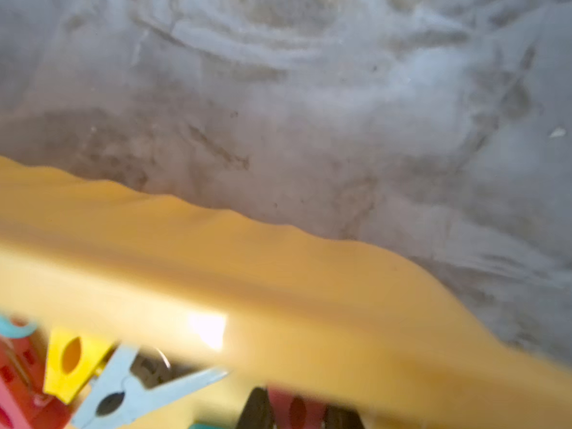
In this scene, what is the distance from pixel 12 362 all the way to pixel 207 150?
8.3 cm

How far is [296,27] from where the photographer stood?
8.1cm

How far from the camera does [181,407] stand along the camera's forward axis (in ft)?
0.349

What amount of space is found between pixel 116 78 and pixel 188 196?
3.4cm

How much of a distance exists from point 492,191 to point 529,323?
38mm

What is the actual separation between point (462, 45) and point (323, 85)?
0.034 m

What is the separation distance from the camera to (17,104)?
0.312 ft

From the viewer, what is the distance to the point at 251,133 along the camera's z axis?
0.088 meters

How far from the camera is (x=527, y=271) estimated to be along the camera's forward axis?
3.34 inches

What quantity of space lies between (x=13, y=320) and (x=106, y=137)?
5.5cm

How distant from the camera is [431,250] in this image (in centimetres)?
8.7

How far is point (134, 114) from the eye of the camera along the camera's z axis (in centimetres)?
9.1

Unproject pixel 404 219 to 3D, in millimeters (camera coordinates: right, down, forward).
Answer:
(32, 1, 87)

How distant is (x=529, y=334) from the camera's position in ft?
0.290

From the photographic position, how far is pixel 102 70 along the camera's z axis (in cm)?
9.0

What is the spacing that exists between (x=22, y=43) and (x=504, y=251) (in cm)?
14.0

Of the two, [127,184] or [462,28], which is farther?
[127,184]

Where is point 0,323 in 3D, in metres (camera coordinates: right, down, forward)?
(-0.079, 0.028, 0.094)

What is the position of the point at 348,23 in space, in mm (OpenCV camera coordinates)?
(15, -43, 79)
